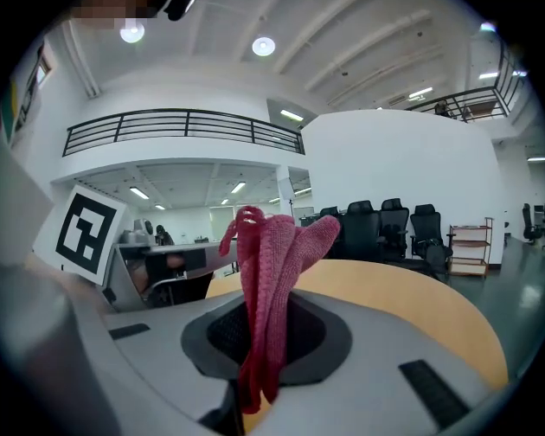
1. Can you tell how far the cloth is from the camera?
Estimated at 0.2 feet.
